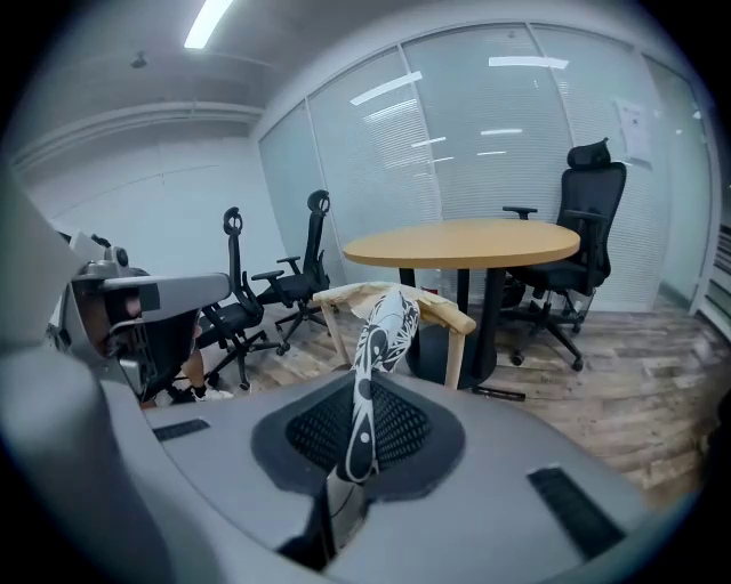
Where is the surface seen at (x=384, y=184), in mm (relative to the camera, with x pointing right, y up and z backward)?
(151, 894, -1340)

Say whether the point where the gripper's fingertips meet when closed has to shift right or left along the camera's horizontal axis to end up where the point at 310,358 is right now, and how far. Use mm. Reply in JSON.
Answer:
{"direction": "left", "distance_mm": 398}

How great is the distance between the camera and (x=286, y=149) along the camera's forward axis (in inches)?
64.75

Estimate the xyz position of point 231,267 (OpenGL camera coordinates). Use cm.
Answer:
(-87.0, 13.4, -93.5)

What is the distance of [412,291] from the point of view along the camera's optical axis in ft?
1.049

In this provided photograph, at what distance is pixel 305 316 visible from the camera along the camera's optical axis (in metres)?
1.450

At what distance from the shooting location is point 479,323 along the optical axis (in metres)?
1.121

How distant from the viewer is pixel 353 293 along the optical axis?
419mm

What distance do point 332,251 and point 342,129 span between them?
127.5 centimetres

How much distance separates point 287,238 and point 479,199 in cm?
234.1

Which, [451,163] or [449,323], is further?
[451,163]

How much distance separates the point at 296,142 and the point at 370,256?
210.0cm

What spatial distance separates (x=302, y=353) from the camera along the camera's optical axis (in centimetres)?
121.3

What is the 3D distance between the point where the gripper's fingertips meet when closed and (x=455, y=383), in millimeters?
333

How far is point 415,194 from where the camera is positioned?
1255 millimetres

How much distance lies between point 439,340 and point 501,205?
1.043m

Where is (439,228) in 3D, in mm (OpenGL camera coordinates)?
(353, 292, -779)

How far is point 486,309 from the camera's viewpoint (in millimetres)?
616

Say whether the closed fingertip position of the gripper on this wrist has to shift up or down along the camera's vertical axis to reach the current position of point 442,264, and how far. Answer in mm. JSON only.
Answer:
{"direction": "up", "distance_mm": 101}

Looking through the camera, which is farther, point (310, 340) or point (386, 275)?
point (386, 275)

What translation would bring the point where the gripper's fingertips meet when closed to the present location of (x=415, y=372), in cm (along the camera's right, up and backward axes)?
(27.6, -41.7, -77.7)

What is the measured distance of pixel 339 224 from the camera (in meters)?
1.749

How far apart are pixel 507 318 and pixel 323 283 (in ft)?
4.791

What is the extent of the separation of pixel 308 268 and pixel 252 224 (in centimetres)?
155.4

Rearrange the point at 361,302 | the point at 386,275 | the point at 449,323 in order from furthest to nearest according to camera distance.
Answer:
1. the point at 386,275
2. the point at 361,302
3. the point at 449,323

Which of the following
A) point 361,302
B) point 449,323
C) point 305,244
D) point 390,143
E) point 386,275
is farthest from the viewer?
point 305,244

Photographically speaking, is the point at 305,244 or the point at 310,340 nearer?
the point at 310,340
